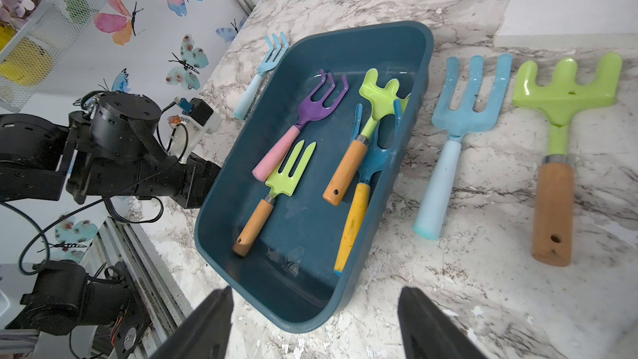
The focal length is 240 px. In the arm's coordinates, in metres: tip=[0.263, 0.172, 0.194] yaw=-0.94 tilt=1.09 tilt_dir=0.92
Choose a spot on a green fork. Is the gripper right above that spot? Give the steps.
Green fork: pixel (281, 183)
Where the gripper would land: (404, 318)
Gap right in the image: about -0.141 m
Gap up in the image: about 0.165 m
Image right, in the arm's axes = (cos(yaw), sin(yaw)) = (cos(-0.94), sin(-0.94)) = (0.590, -0.808)
Image up, in the arm's axes = (-sin(yaw), cos(yaw)) = (0.808, 0.590)
Move = gap right * image right + gap up * image up = -0.141 * (0.590, -0.808) + 0.165 * (0.808, 0.590) = (0.050, 0.211) m
Target = tip + move = (0.263, 0.172) + (0.050, 0.211) = (0.313, 0.383) m
Length of the move = sqrt(0.050^2 + 0.211^2) = 0.217 m
Lined up (within 0.02 m)? 0.217 >= 0.02, so no
